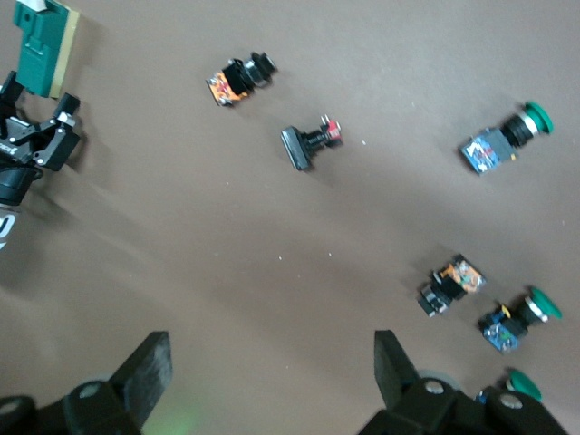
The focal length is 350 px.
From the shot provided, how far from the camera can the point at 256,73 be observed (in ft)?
1.277

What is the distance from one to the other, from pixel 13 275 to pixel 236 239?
44.5 cm

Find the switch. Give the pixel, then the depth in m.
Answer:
[40, 50], 0.450 m

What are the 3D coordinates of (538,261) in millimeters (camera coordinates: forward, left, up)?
(390, -276, -48)

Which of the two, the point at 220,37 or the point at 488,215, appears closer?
the point at 488,215

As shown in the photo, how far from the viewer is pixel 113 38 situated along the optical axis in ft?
1.485

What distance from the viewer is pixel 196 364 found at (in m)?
0.558

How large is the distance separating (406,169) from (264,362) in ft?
1.124

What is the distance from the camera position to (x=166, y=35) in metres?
0.434

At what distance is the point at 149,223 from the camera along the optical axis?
512 mm

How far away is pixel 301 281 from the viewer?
0.472 metres

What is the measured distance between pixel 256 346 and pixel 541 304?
367 millimetres

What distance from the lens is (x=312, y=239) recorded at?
0.453m

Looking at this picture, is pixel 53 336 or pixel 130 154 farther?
pixel 53 336

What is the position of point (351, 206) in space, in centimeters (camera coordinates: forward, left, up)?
(42.9, -7.2, 1.5)

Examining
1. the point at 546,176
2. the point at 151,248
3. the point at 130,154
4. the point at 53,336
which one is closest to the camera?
the point at 546,176

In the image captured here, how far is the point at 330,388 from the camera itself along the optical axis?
504mm

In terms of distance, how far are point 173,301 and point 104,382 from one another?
0.452 meters
